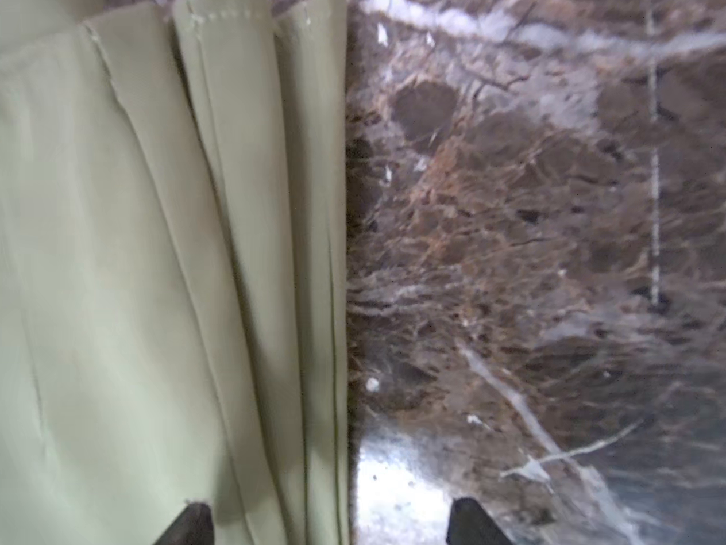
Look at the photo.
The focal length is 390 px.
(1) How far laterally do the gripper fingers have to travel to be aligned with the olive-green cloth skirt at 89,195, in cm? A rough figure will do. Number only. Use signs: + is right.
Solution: -6
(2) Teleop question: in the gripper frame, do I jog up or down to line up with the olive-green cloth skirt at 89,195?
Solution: up
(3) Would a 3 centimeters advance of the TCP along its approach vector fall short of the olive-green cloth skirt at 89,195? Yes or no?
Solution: yes
